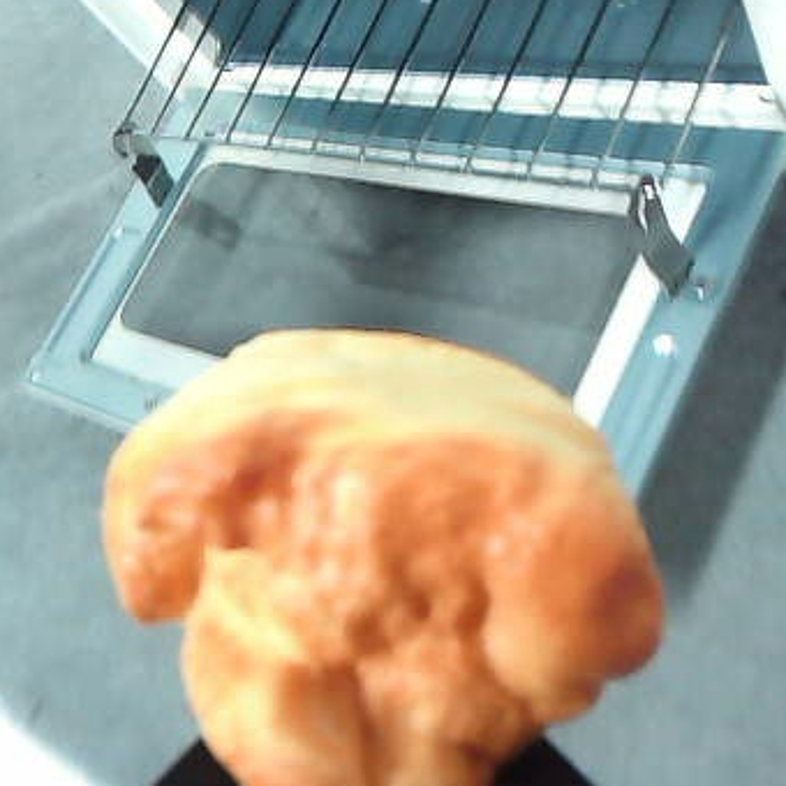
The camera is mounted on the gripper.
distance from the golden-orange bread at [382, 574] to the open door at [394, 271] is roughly thirty-seven centimetres
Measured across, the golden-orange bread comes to four centimetres.
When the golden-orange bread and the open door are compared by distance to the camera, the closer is the golden-orange bread.
